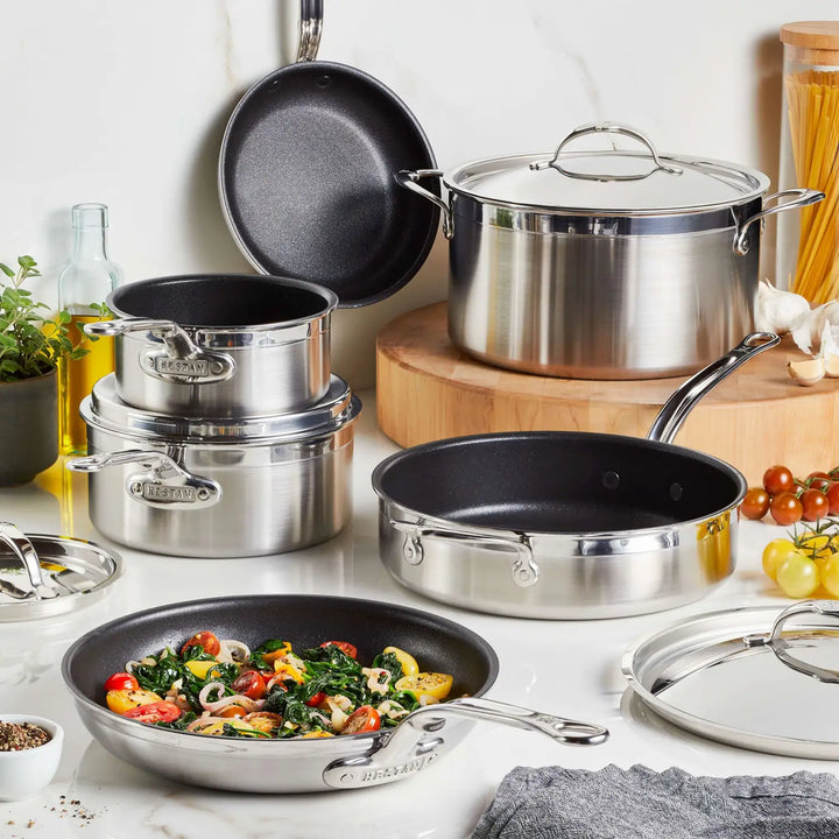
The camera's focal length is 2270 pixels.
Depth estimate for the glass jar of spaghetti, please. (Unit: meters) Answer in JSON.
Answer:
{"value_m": 2.26}
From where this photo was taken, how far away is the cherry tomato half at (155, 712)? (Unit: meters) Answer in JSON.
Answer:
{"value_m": 1.48}
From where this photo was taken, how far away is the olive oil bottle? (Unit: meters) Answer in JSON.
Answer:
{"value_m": 1.99}
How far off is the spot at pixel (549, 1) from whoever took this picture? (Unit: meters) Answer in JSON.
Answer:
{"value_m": 2.25}
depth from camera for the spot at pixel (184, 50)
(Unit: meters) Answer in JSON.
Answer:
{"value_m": 2.06}
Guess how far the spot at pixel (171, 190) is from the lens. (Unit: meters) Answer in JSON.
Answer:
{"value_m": 2.09}
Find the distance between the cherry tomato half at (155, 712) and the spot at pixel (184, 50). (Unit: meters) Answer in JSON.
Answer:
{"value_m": 0.78}
